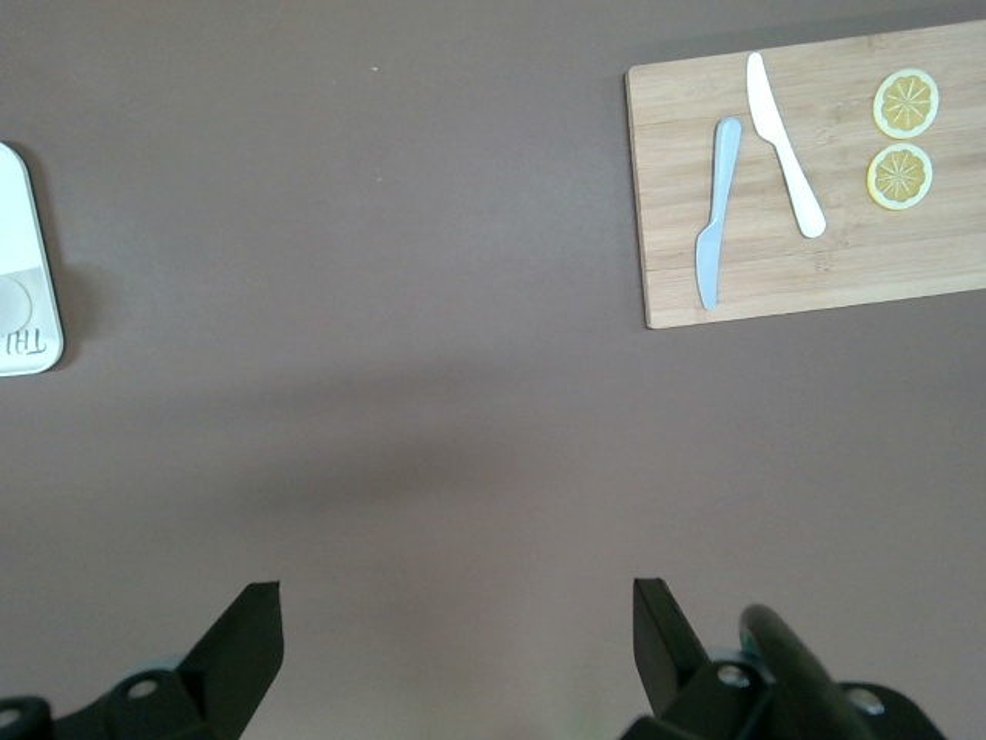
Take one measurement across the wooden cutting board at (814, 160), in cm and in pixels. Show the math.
Actual size ≈ 23.8 cm
Opposite edges: (801, 46), (832, 306)
Size in pixels = √((832 − 801)² + (306 − 46)²) = 262 px
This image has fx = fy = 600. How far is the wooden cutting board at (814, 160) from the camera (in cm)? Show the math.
Distance = focal length × actual size / size in pixels = 600 × 23.8 / 262 = 54.5 cm
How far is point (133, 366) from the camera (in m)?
0.587
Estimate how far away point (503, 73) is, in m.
0.544
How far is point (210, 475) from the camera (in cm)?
60.4
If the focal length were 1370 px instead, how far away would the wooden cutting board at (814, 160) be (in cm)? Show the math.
Distance = focal length × actual size / size in pixels = 1370 × 23.8 / 262 = 124.5 cm
